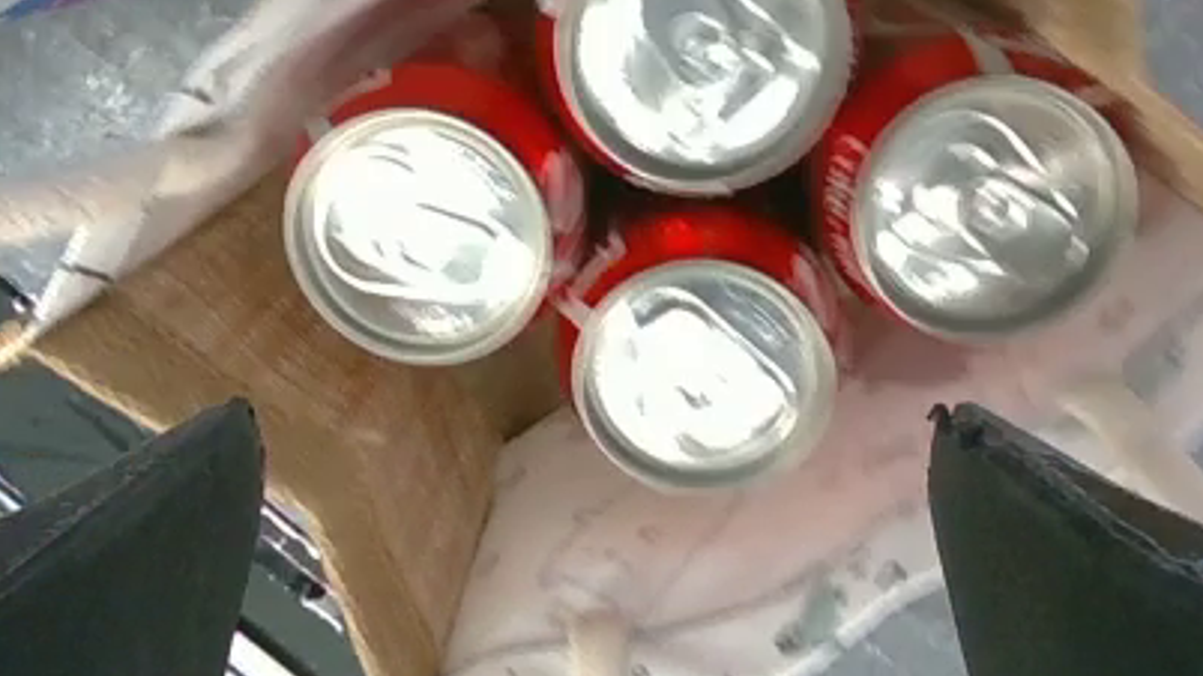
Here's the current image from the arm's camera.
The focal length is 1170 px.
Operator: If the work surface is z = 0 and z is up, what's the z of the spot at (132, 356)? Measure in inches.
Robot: 5.6
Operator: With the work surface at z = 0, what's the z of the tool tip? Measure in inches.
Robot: 8.1
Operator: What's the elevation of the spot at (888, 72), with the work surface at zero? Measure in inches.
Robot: 4.0
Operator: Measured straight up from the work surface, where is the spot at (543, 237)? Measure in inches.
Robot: 4.5
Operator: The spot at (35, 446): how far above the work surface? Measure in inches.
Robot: 0.0
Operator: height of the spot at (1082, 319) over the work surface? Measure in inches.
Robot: 4.4
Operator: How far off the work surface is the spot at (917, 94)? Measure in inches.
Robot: 4.4
